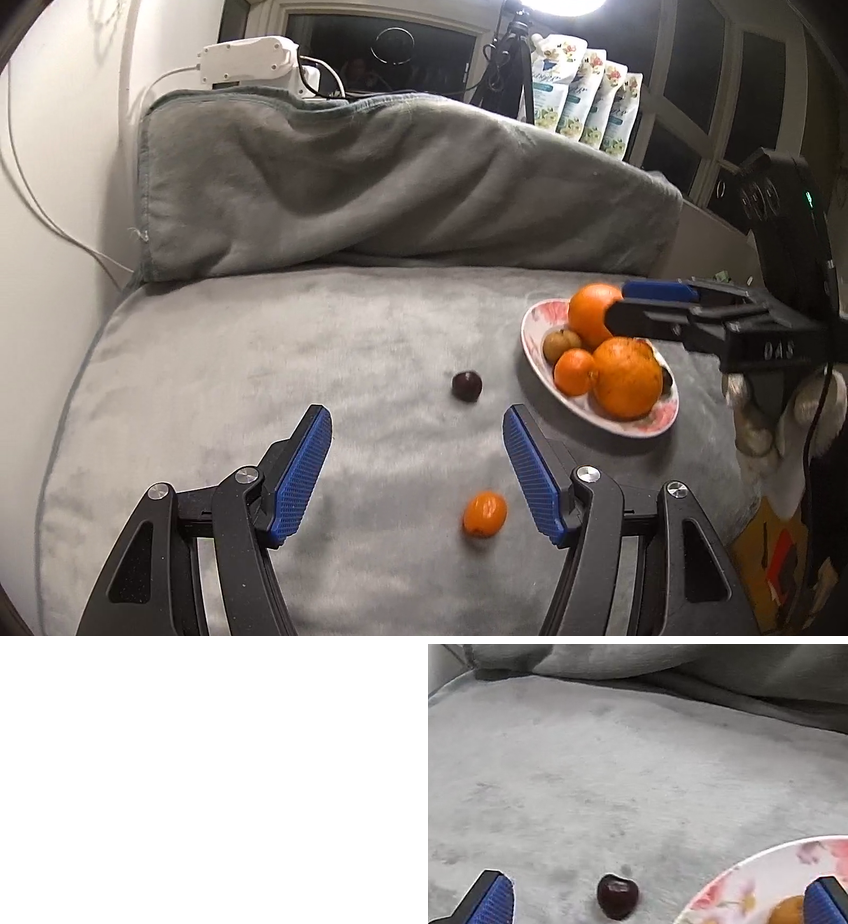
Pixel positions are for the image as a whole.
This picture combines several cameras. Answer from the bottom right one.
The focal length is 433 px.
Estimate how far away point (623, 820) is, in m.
0.28
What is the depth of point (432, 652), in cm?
45.2
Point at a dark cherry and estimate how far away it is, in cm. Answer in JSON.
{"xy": [617, 896], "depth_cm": 22.8}
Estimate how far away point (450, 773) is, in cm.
35.1
